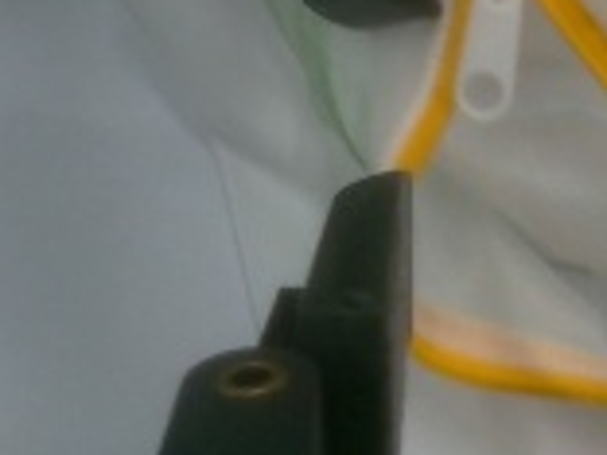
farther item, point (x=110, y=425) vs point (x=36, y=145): Point (x=36, y=145)
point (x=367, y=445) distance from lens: 7 cm
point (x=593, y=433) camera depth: 15 cm
